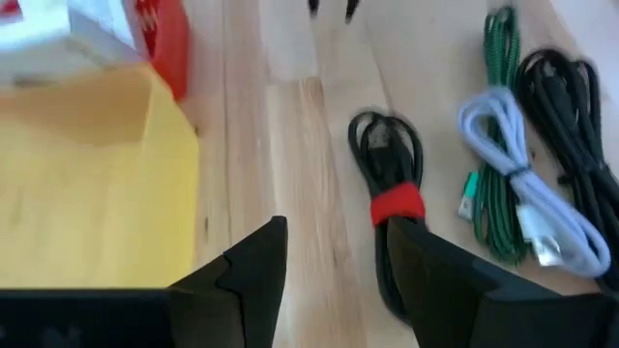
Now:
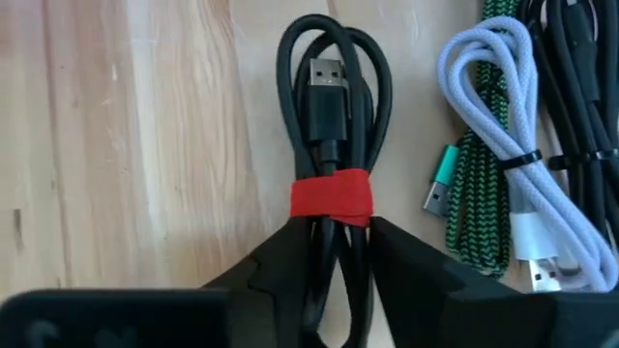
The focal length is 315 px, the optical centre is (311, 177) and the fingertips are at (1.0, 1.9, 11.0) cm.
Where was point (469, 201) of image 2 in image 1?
[488, 206]
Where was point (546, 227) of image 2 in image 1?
[542, 216]
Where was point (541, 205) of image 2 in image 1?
[535, 200]
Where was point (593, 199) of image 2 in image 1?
[588, 200]
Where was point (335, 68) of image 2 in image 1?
[384, 137]
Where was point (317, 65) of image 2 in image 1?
[373, 137]
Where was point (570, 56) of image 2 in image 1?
[551, 105]
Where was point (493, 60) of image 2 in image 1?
[491, 114]
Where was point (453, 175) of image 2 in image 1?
[476, 190]
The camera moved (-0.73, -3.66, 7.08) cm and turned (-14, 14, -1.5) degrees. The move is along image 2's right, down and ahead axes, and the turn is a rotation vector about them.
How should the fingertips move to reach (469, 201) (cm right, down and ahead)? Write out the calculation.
Match in image 1: (488, 206)
Lens distortion: small
Corrected for the turn = (488, 206) rotated by (14, -14, 1.5) degrees = (398, 132)
Disparity in x = 398 - 469 = -71 px
Pixels from centre = 398 - 311 = 87 px
Depth = (focal length · move right - pixels from centre · move ahead) / disparity = (315 · (-0.73) - 87 · 7.08) / (-71) = (-229.95 - 615.96) / (-71) = -845.91 / (-71) = 11.9 cm
Right of the camera = (x - centre x) · depth / focal length = (469 - 311) · 11.9 / 315 = 6.0 cm
Down from the camera = (y - centre y) · depth / focal length = (201 - 177) · 11.9 / 315 = 0.9 cm
Offset = (right, down, depth) - fingertips = (6.0, 0.9, 11.9) - (1.0, 1.9, 11.0) = (5.0, -1.0, 0.9) cm
Between the fingers? no
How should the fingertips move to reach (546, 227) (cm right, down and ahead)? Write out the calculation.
Match in image 1: (542, 216)
Lens distortion: small
Corrected for the turn = (542, 216) rotated by (14, -14, 1.5) degrees = (439, 143)
Disparity in x = 439 - 546 = -107 px
Pixels from centre = 439 - 311 = 128 px
Depth = (focal length · move right - pixels from centre · move ahead) / disparity = (315 · (-0.73) - 128 · 7.08) / (-107) = (-229.95 - 906.24) / (-107) = -1136.19 / (-107) = 10.6 cm
Right of the camera = (x - centre x) · depth / focal length = (546 - 311) · 10.6 / 315 = 7.9 cm
Down from the camera = (y - centre y) · depth / focal length = (227 - 177) · 10.6 / 315 = 1.7 cm
Offset = (right, down, depth) - fingertips = (7.9, 1.7, 10.6) - (1.0, 1.9, 11.0) = (6.9, -0.2, -0.4) cm
Between the fingers? no
